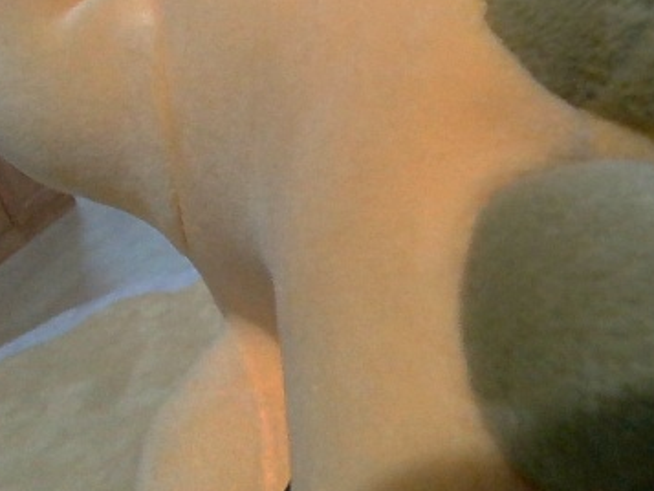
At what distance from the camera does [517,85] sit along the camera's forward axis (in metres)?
0.059

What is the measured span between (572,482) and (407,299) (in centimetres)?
1.7

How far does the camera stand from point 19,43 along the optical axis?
0.116 metres

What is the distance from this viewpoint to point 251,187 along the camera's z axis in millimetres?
88

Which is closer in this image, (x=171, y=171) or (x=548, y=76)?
(x=548, y=76)

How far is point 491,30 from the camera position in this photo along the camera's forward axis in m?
0.062

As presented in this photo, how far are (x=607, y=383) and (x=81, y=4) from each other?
103mm

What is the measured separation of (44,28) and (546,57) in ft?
0.294

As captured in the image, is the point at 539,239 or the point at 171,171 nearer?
the point at 539,239

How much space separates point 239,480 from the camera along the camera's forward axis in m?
0.112

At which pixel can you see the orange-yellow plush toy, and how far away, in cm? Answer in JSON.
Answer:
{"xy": [374, 130], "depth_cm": 6.4}

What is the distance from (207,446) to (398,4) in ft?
0.247

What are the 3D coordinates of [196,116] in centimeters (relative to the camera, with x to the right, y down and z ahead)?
(-1.8, -1.8, 9.9)

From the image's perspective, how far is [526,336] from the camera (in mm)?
49

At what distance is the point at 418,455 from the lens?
0.176 ft

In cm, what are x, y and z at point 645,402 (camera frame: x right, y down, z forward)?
(1.9, 0.9, 4.4)

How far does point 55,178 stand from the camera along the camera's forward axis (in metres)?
0.123

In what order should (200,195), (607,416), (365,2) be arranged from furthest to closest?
(200,195)
(365,2)
(607,416)
